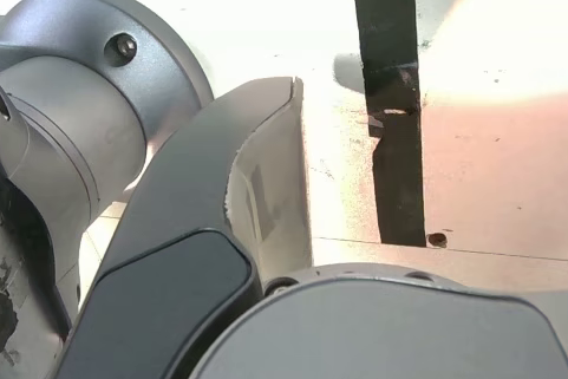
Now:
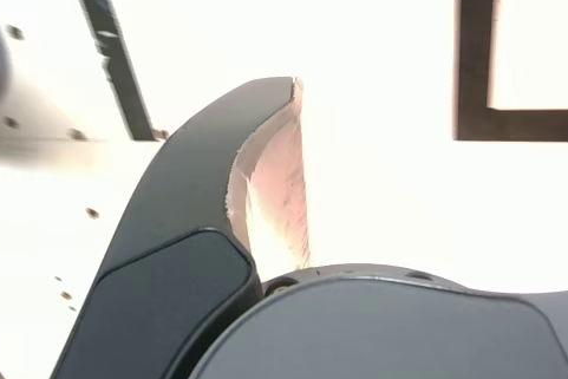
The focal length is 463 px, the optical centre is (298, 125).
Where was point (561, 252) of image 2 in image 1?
out of view
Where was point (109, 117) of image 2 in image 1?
[357, 213]
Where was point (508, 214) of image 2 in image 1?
out of view
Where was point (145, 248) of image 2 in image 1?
on the gripper
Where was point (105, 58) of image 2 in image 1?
[379, 142]
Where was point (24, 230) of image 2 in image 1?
hidden
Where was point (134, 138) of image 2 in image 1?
[387, 240]
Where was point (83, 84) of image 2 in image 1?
[330, 171]
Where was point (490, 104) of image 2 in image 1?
out of view
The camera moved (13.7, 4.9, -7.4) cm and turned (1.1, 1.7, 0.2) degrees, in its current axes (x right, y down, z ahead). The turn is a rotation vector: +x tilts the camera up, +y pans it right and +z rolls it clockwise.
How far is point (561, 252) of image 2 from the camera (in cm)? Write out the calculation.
In image 1: out of view, so can't triangulate
Depth ≈ 24.6 cm
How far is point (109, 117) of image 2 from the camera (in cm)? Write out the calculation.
In image 1: (357, 213)
Lens distortion: small
Without the rotation = (357, 213) rotated by (-1.1, -1.7, -0.2) degrees = (344, 222)
Parallax in x = 344 - 109 = 235 px
Pixels from centre = 344 - 298 = 46 px
Depth = (focal length * move right - pixels from centre * move ahead) / parallax = (463 * 13.7 - 46 * (-7.4)) / 235 = (6343.1 - (-340.4)) / 235 = 6683.5 / 235 = 28.4 cm
